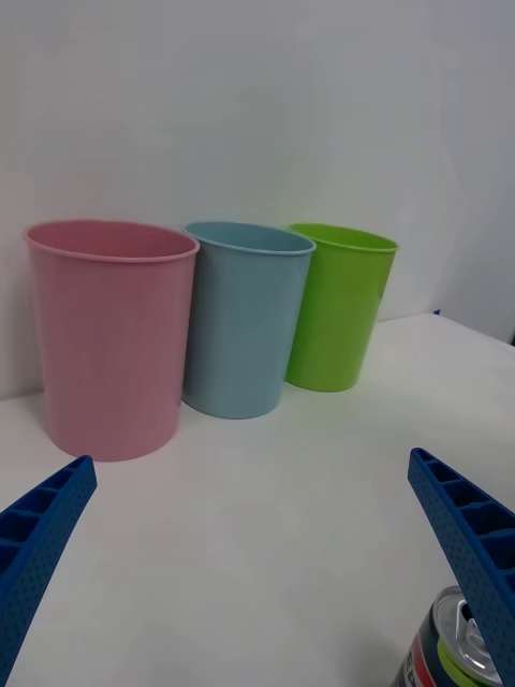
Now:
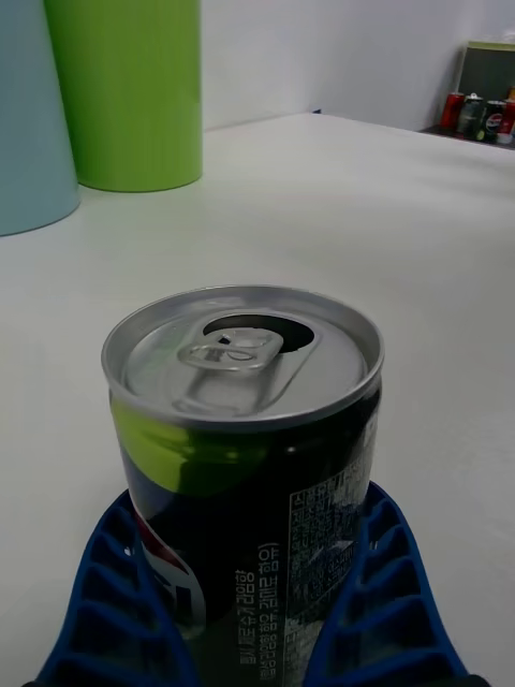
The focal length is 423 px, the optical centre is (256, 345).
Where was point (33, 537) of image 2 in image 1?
[319, 652]
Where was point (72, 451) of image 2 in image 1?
[326, 603]
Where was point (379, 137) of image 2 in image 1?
[492, 352]
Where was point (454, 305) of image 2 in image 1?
out of view
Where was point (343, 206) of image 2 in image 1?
[467, 431]
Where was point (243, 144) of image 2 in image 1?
[383, 346]
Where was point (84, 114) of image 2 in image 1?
[298, 341]
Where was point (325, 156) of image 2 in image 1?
[449, 370]
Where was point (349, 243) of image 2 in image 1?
[474, 471]
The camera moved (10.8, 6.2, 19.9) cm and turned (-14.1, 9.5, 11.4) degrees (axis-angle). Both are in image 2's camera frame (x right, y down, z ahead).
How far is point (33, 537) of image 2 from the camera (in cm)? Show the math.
Match in image 1: (319, 652)
Lens distortion: small
Corrected for the turn = (319, 652) rotated by (14.1, -9.5, -11.4) degrees = (287, 502)
Parallax in x = 287 - 33 = 254 px
Pixels from centre = 287 - 256 = 31 px
Depth = (focal length × move right - pixels from centre × move ahead) / parallax = (423 × 10.8 - 31 × 19.9) / 254 = (4568.4 - 616.9) / 254 = 3951.5 / 254 = 15.6 cm
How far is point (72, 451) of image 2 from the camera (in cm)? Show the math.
Match in image 1: (326, 603)
Lens distortion: small
Corrected for the turn = (326, 603) rotated by (14.1, -9.5, -11.4) degrees = (286, 464)
Parallax in x = 286 - 72 = 214 px
Pixels from centre = 286 - 256 = 30 px
Depth = (focal length × move right - pixels from centre × move ahead) / parallax = (423 × 10.8 - 30 × 19.9) / 214 = (4568.4 - 597) / 214 = 3971.4 / 214 = 18.6 cm
